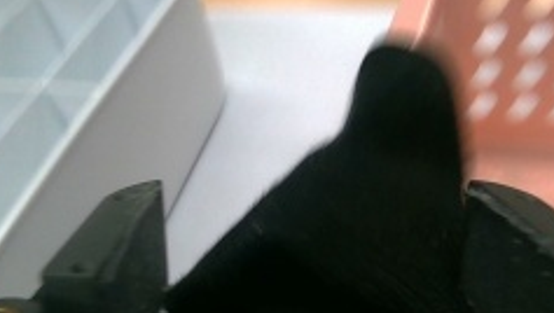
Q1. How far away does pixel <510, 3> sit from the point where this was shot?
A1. Around 6.9 inches.

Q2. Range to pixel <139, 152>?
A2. Looks like 7.9 inches.

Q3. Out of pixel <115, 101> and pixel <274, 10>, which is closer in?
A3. Pixel <115, 101> is nearer.

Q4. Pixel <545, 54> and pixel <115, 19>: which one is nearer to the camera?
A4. Pretty sure it's pixel <545, 54>.

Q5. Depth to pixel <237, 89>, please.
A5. Looks like 11.3 inches.

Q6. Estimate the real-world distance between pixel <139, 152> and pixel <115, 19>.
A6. Best guess: 4.0 inches.

